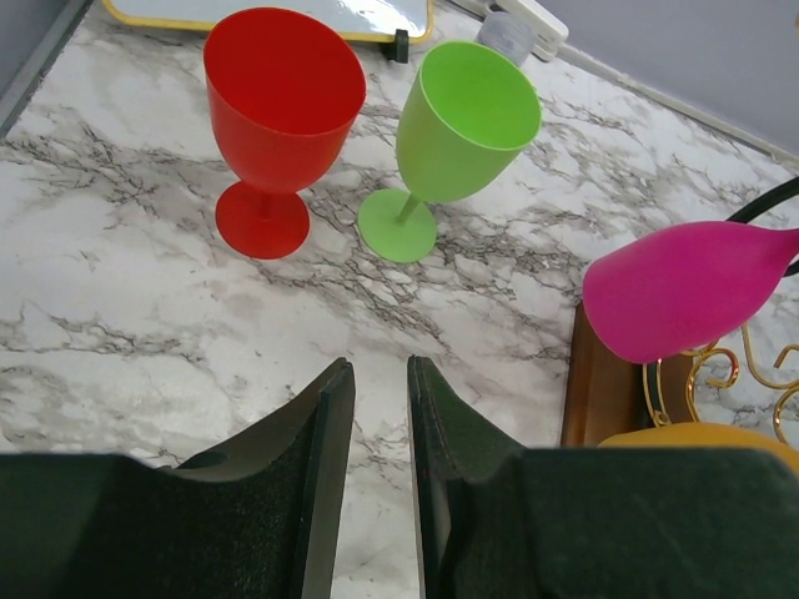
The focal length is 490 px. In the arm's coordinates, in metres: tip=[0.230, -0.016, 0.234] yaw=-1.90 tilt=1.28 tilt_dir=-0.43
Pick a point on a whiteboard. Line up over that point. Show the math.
Whiteboard: at (358, 19)
Where the gripper would land: (291, 447)
Gap right in the picture ~ 0.028 m
Gap up in the picture ~ 0.396 m
Picture right, in the arm's axes = (cos(yaw), sin(yaw)) = (cos(-1.90), sin(-1.90)) = (-0.323, -0.946)
Picture up, in the arm's axes = (-sin(yaw), cos(yaw)) = (0.946, -0.323)
Move = gap right * picture right + gap up * picture up = 0.028 * (-0.323, -0.946) + 0.396 * (0.946, -0.323) = (0.366, -0.154) m
New position = tip + move = (0.230, -0.016) + (0.366, -0.154) = (0.596, -0.170) m
Length of the move = sqrt(0.366**2 + (-0.154)**2) = 0.397 m
Lined up to begin with (within 0.02 m)? 0.397 >= 0.02, so no
